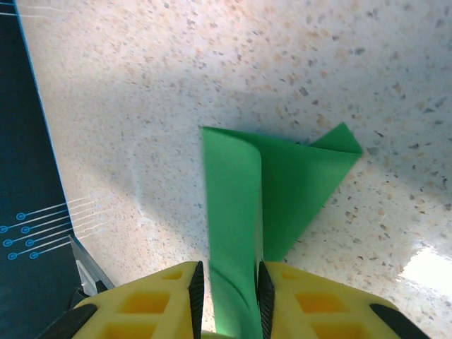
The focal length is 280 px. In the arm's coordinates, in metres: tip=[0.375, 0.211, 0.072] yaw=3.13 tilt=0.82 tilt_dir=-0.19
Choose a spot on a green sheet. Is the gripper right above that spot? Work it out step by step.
Green sheet: pixel (296, 183)
Where the gripper would land: (326, 212)
Error right in the image ~ -0.015 m
Error up in the image ~ 0.012 m
Image right, in the arm's axes = (cos(yaw), sin(yaw)) = (cos(3.13), sin(3.13)) = (-1.000, 0.012)
Image up, in the arm's axes = (-sin(yaw), cos(yaw)) = (-0.012, -1.000)
Move = error right * image right + error up * image up = -0.015 * (-1.000, 0.012) + 0.012 * (-0.012, -1.000) = (0.015, -0.012) m
Goal = tip + move = (0.375, 0.211) + (0.015, -0.012) = (0.390, 0.199) m
Length of the move = sqrt(0.015**2 + (-0.012)**2) = 0.019 m
Lined up (within 0.02 m)? 0.019 < 0.02, so yes
